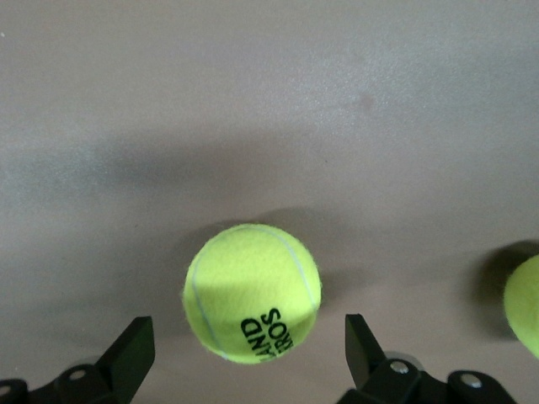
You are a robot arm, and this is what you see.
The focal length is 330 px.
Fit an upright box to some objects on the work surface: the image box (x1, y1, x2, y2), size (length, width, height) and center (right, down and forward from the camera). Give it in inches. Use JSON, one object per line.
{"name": "yellow tennis ball", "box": [183, 224, 321, 364], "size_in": [2.3, 2.2, 2.4], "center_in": [-0.3, 1.5, 6.4]}

